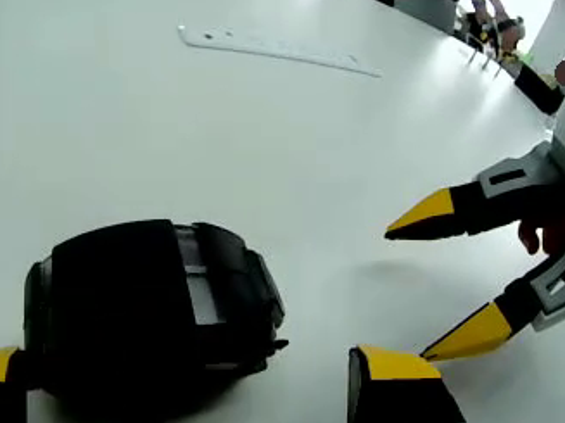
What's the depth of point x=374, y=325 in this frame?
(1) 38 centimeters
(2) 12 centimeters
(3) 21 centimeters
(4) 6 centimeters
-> (3)
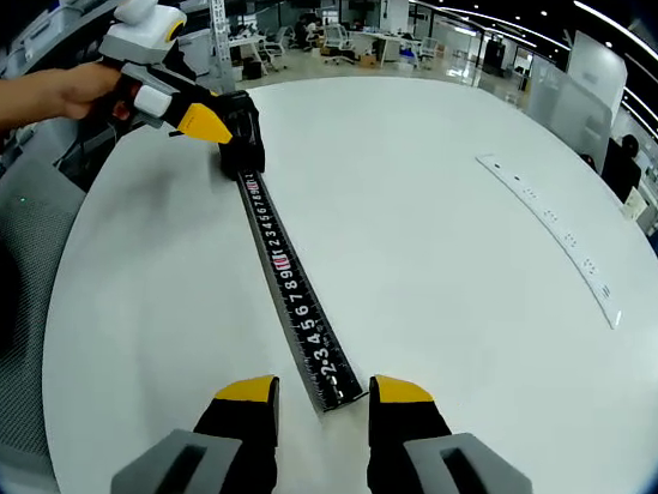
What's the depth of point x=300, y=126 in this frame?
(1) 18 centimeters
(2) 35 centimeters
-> (2)
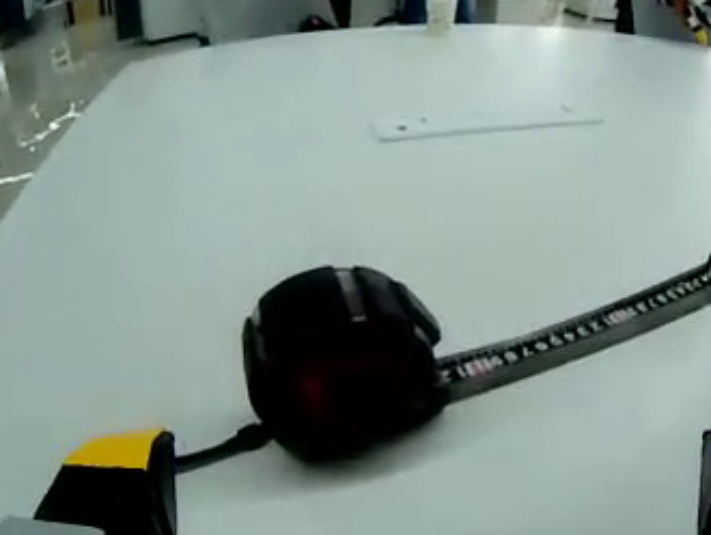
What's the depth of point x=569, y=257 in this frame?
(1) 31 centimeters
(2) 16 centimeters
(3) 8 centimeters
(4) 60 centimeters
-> (1)
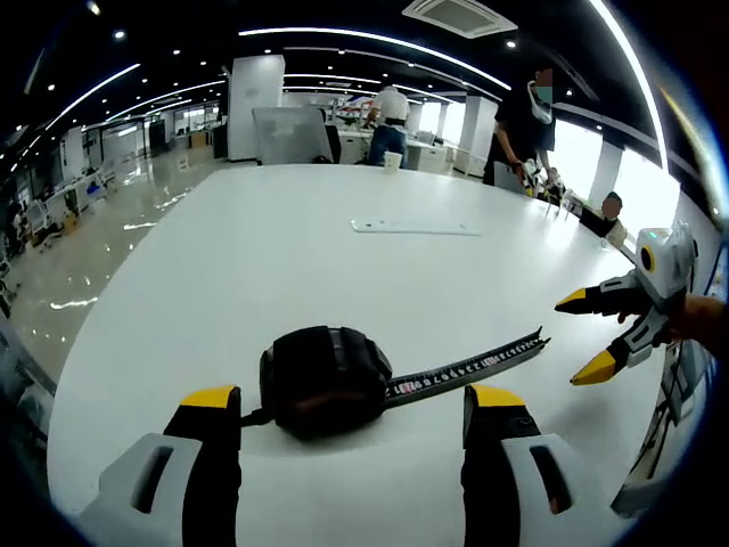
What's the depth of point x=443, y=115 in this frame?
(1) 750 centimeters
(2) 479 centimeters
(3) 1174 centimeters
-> (2)
